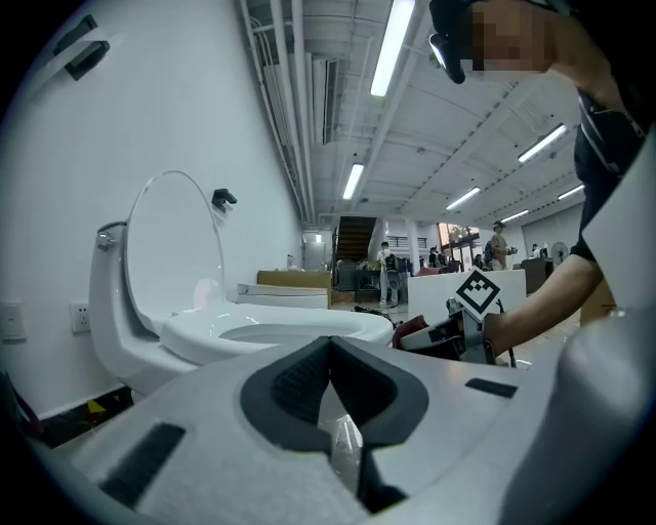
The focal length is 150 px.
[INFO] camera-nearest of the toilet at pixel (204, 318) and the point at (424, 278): toilet at pixel (204, 318)
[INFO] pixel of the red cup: No red cup in view.
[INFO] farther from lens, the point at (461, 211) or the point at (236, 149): point at (461, 211)
